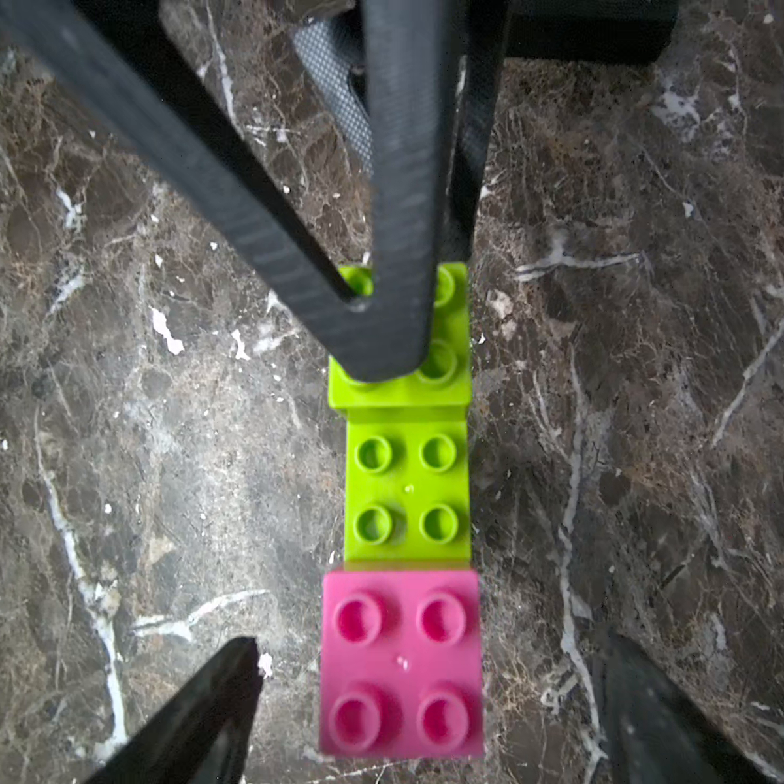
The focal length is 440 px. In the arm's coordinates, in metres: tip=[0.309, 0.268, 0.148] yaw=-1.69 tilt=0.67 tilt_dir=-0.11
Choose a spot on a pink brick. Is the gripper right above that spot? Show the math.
Pink brick: at (401, 641)
Where the gripper would land: (427, 654)
Offset right in the image ≈ -0.005 m
Offset up in the image ≈ 0.006 m
Image right, in the arm's axes = (cos(yaw), sin(yaw)) = (cos(-1.69), sin(-1.69)) = (-0.119, -0.993)
Image up, in the arm's axes = (-sin(yaw), cos(yaw)) = (0.993, -0.119)
Move = offset right × image right + offset up × image up = -0.005 × (-0.119, -0.993) + 0.006 × (0.993, -0.119) = (0.007, 0.004) m
Target = tip + move = (0.309, 0.268) + (0.007, 0.004) = (0.316, 0.272) m
Length of the move = √(0.007² + 0.004²) = 0.008 m
Lined up (within 0.02 m)? 0.008 < 0.02, so yes
